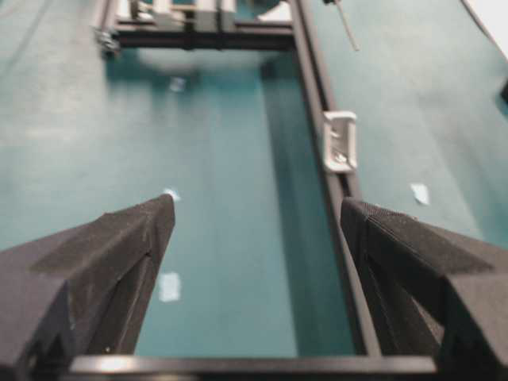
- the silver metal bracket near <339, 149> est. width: 2 centimetres
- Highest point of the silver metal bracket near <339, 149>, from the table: 6 centimetres
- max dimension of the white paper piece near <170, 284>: 2 centimetres
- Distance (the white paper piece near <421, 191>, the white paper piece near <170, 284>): 19 centimetres
